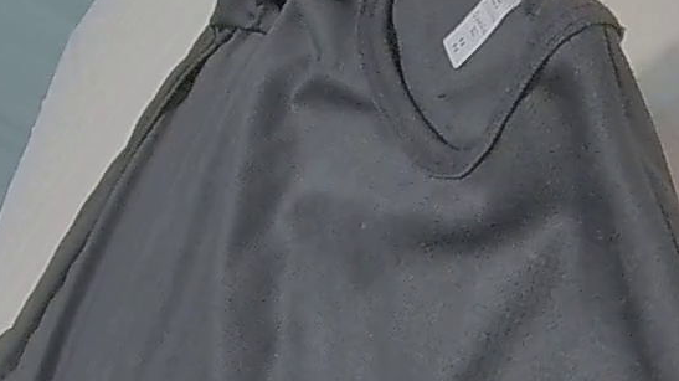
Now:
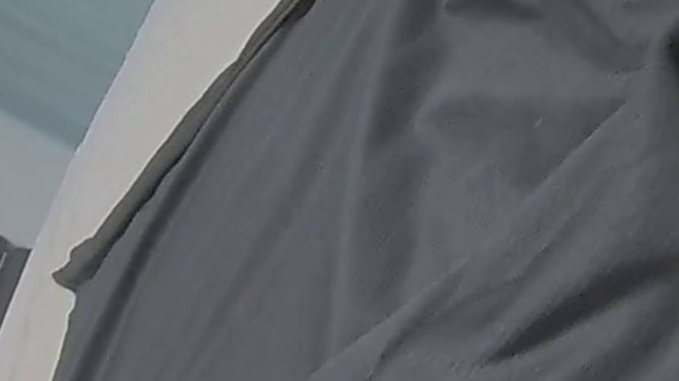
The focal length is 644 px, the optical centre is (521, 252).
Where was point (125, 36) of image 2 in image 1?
[34, 107]
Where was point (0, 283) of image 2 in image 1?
out of view
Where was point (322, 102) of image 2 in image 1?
[197, 196]
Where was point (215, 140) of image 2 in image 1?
[112, 231]
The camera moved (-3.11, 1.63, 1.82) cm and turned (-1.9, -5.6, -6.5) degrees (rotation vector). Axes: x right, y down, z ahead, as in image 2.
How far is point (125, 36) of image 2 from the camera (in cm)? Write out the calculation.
In image 1: (34, 107)
Lens distortion: too large to triangulate
Depth by eye ≈ 193.2 cm
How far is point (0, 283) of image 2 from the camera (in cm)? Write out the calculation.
In image 1: out of view, so can't triangulate
Depth by eye ≈ 190.9 cm
